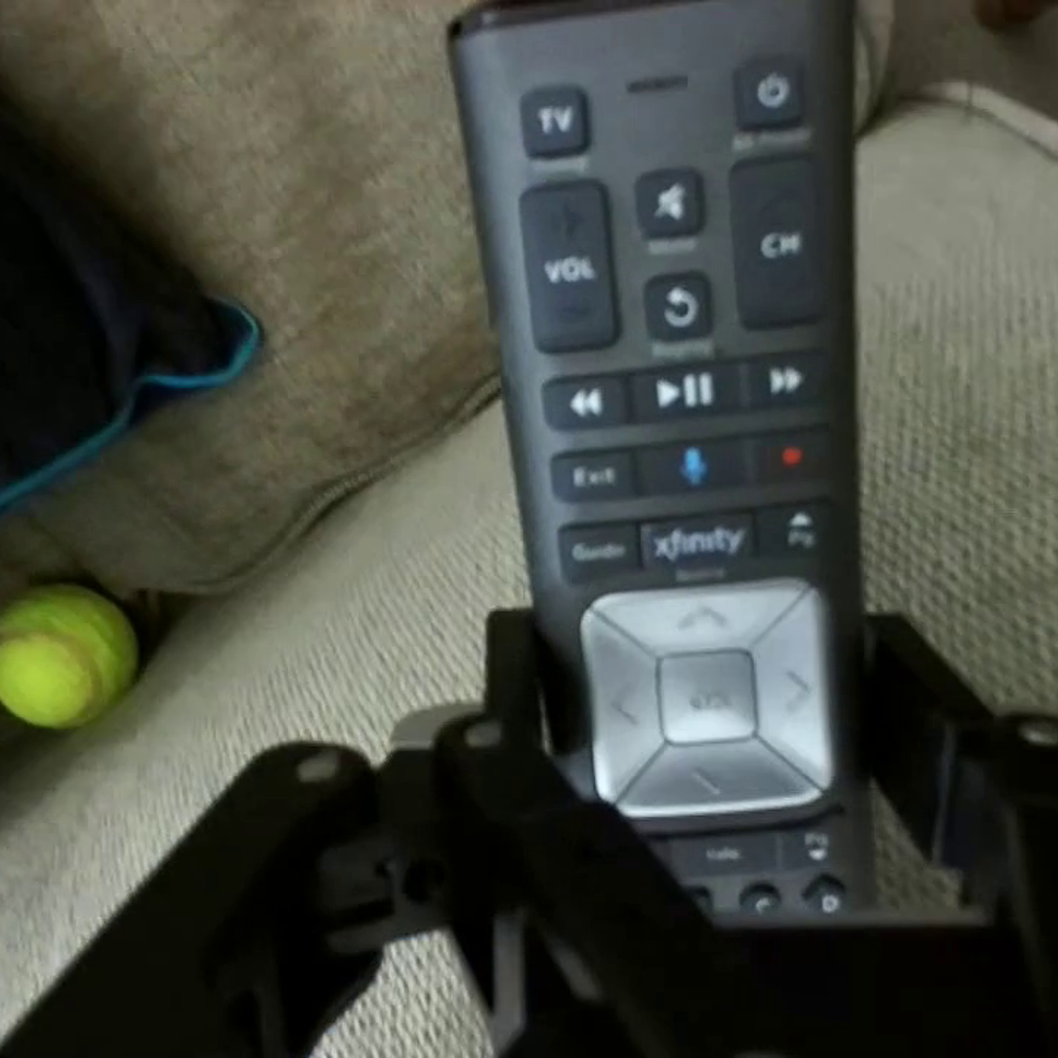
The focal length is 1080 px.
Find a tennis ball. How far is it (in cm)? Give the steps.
Location: (65, 648)
Edges: (3, 704), (116, 606)
Size in the image = √((116 - 3)² + (704 - 606)²) = 150 px
Actual size ≈ 6.3 cm
Distance from the camera = focal length · actual size / size in the image = 1080 · 6.3 / 150 = 45.4 cm
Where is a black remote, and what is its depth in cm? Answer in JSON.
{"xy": [653, 112], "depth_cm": 12.7}
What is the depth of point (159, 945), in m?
0.091
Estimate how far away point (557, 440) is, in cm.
13.8
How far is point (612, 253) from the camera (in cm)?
13.1
